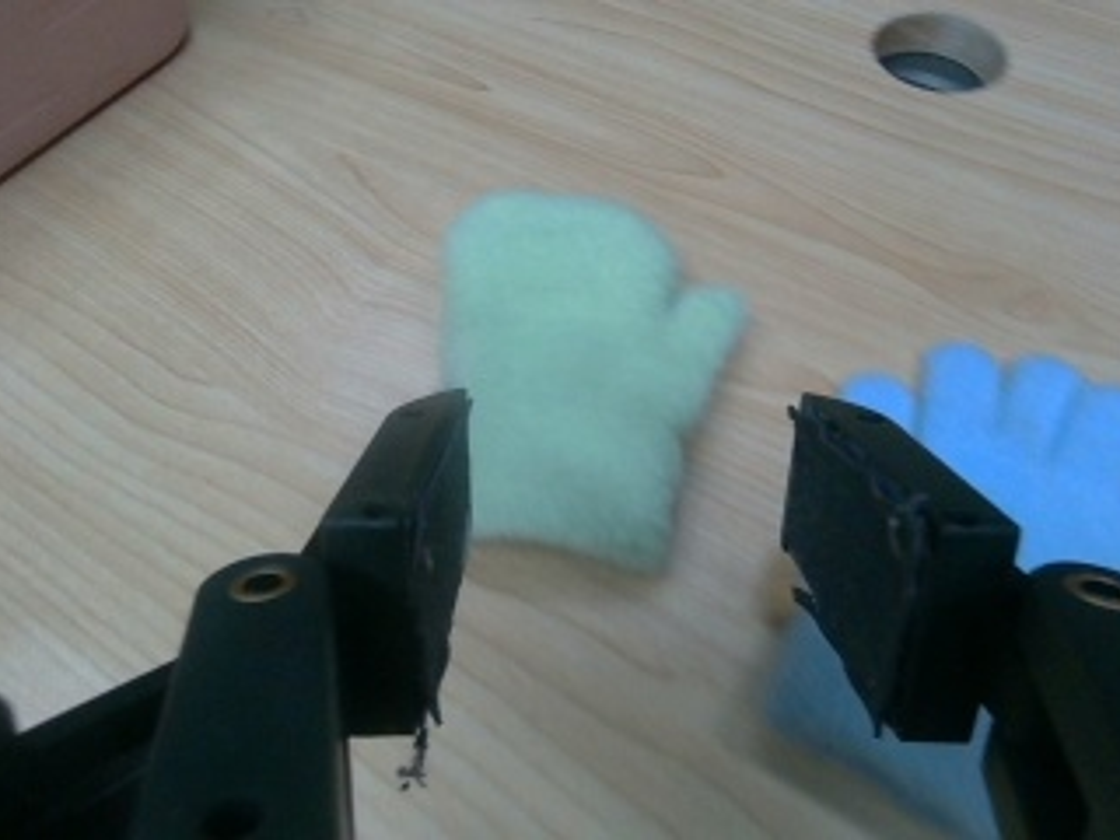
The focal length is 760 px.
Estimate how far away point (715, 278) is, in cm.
23.9
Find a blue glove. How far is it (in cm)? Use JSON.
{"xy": [1048, 460], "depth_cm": 19.1}
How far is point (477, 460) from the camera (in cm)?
19.2
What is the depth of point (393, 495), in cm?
7.7
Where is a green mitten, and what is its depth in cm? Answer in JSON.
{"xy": [582, 376], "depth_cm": 19.9}
